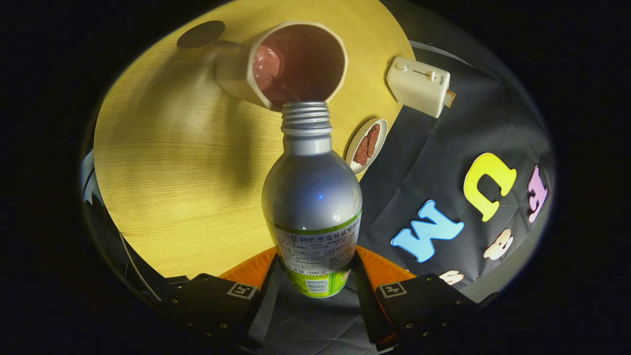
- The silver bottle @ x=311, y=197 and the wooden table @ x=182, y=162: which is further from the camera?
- The wooden table.
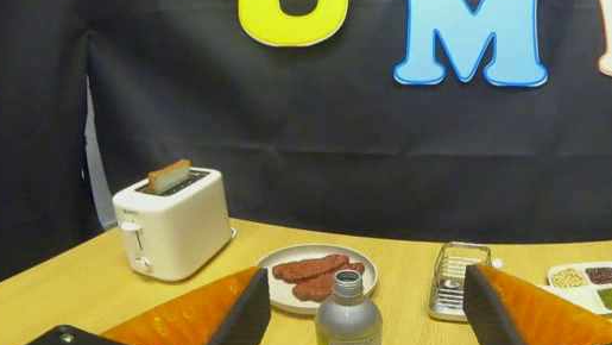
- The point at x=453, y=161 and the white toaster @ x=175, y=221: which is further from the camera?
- The point at x=453, y=161.
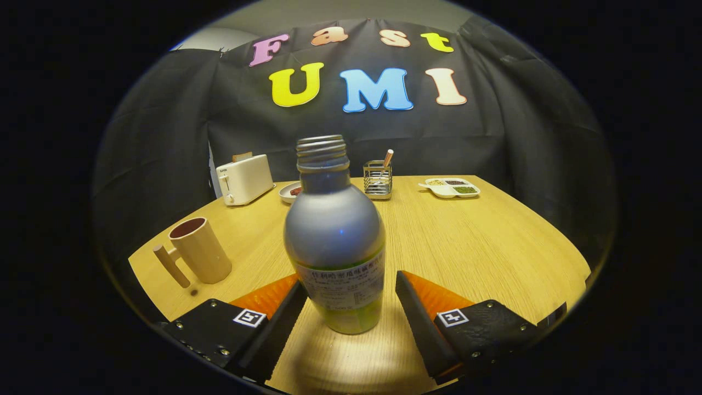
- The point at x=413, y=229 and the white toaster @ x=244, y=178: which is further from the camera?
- The white toaster @ x=244, y=178.
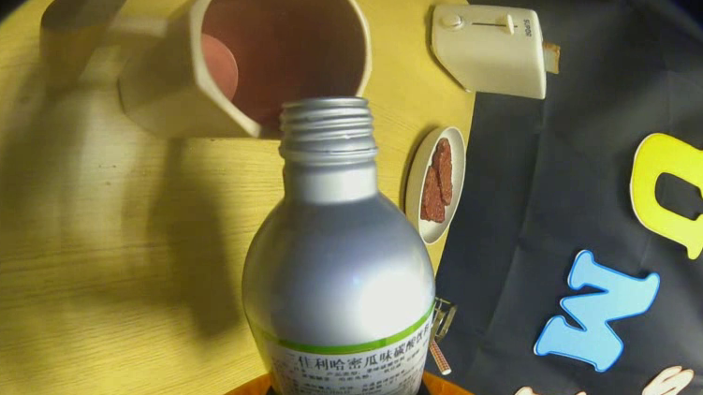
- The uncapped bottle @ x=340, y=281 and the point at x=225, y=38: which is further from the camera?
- The point at x=225, y=38.
